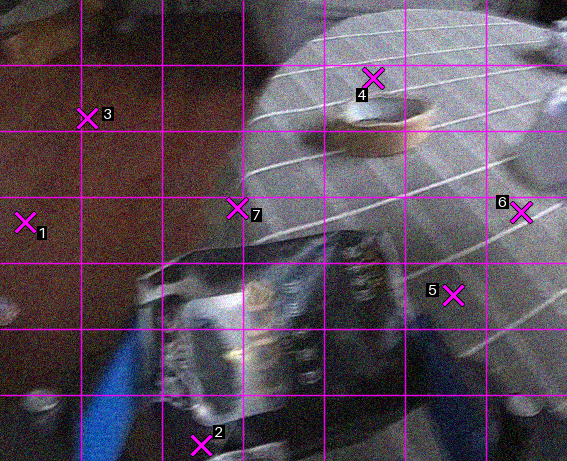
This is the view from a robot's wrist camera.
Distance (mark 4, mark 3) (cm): 106.0
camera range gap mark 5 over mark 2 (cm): 7.9
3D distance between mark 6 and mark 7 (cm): 14.5
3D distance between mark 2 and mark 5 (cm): 12.1
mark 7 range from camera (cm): 20.4
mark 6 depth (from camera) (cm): 20.0
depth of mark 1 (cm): 86.3
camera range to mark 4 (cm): 27.5
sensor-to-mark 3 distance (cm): 111.1
